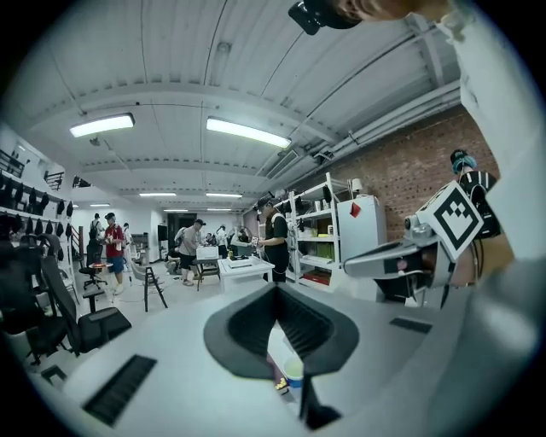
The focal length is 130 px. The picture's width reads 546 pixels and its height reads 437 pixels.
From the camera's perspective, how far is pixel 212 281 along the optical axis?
2.904 meters

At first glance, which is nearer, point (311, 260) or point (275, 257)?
point (275, 257)

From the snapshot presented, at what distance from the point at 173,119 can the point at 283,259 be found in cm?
264.0

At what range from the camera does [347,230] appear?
5.154 feet

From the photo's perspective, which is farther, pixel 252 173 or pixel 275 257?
pixel 252 173

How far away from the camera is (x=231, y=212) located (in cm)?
545.2

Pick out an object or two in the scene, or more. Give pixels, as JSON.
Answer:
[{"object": "cup", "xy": [293, 371]}]

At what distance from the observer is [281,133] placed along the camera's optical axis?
6.651 ft

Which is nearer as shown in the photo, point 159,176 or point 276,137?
point 276,137

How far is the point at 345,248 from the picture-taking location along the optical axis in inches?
62.50

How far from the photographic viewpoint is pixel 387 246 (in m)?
0.163

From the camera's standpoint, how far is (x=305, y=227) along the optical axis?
238.4 cm

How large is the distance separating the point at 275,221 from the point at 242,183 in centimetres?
308.5

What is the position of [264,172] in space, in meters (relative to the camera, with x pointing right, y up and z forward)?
(-0.236, 1.290, 3.387)

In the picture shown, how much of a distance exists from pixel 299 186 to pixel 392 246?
334.3cm

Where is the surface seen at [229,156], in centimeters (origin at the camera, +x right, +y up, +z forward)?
(-98.4, 143.2, 265.0)

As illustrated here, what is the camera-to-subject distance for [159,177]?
295.4 cm

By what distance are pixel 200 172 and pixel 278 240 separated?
304.7 centimetres
